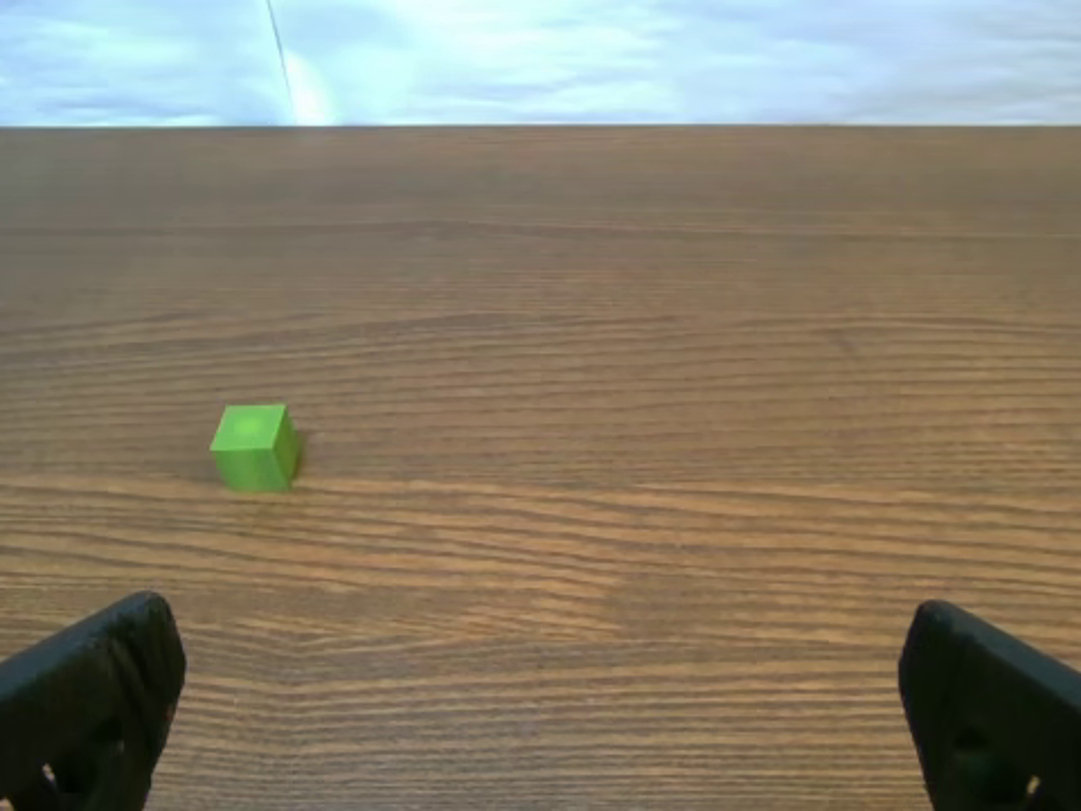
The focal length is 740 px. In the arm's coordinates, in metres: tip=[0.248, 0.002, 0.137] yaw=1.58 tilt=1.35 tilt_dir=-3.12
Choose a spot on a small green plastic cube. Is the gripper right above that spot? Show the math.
Small green plastic cube: pixel (257, 440)
Where the gripper would land: below the picture
Gap right in the picture ≈ -0.124 m
Gap up in the picture ≈ 0.169 m
Picture right, in the arm's axes = (cos(yaw), sin(yaw)) = (cos(1.58), sin(1.58)) = (-0.009, 1.000)
Picture up, in the arm's axes = (-sin(yaw), cos(yaw)) = (-1.000, -0.009)
Move = gap right * picture right + gap up * picture up = -0.124 * (-0.009, 1.000) + 0.169 * (-1.000, -0.009) = (-0.168, -0.126) m
Goal = tip + move = (0.248, 0.002) + (-0.168, -0.126) = (0.080, -0.124) m
Length of the move = sqrt((-0.168)^2 + (-0.126)^2) = 0.210 m
Lined up (within 0.02 m)? 0.210 >= 0.02, so no
